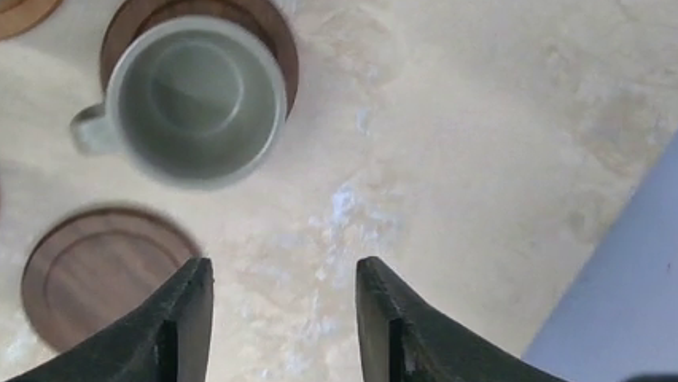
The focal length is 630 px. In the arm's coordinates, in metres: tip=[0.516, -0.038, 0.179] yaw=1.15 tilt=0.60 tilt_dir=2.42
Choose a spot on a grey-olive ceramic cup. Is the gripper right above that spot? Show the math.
Grey-olive ceramic cup: at (194, 104)
Going straight down, the gripper lands at: (230, 151)
Gap right in the picture ≈ -0.012 m
Gap up in the picture ≈ 0.014 m
Picture right, in the arm's axes = (cos(yaw), sin(yaw)) = (cos(1.15), sin(1.15)) = (0.408, 0.913)
Picture up, in the arm's axes = (-sin(yaw), cos(yaw)) = (-0.913, 0.408)
Move = gap right × picture right + gap up × picture up = -0.012 × (0.408, 0.913) + 0.014 × (-0.913, 0.408) = (-0.018, -0.005) m
Target = tip + move = (0.516, -0.038) + (-0.018, -0.005) = (0.498, -0.043) m
Length of the move = √((-0.018)² + (-0.005)²) = 0.019 m
Lined up (within 0.02 m)? 0.019 < 0.02, so yes
